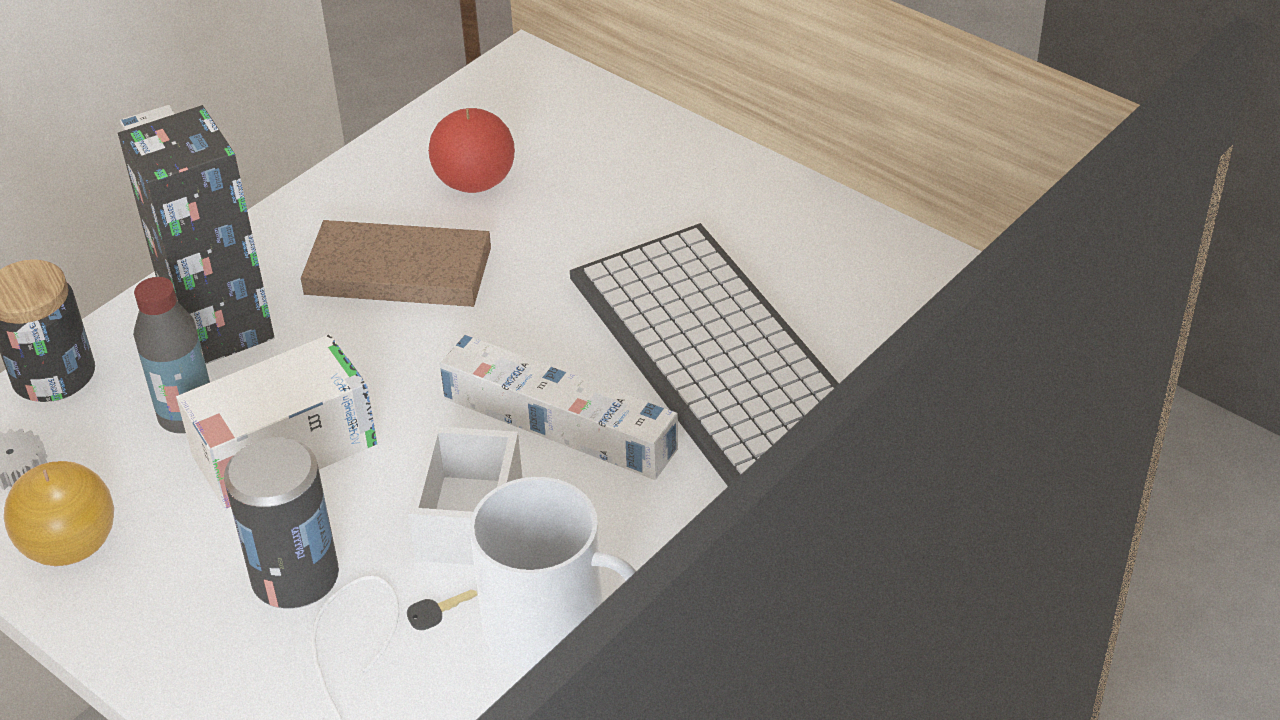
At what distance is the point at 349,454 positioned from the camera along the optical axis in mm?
1537

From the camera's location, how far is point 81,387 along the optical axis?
159.4 centimetres

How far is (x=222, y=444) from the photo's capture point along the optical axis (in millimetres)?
1457

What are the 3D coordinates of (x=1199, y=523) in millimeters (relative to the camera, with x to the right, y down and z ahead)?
(763, 223, 2636)

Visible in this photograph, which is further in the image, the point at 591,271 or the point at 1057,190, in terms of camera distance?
the point at 591,271

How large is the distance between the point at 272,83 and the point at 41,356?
0.741 m

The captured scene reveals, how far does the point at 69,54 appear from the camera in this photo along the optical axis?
1.970 m

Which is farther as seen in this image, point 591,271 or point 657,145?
point 657,145

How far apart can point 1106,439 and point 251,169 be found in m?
1.117

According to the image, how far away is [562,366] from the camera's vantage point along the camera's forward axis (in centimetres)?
160.7

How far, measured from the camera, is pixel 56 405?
5.215ft

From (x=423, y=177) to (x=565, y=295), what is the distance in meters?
0.216

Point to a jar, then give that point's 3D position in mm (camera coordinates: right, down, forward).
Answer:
[42,332], at (-475, -22, 1536)

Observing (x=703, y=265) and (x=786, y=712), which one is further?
(x=703, y=265)

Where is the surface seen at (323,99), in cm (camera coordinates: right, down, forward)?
(-37.6, -31.0, 229.8)

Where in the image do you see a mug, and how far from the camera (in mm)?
(534, 541), 1416 mm

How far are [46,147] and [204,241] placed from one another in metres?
0.548

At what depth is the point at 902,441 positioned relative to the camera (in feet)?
3.993

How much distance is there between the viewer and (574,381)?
1534 millimetres
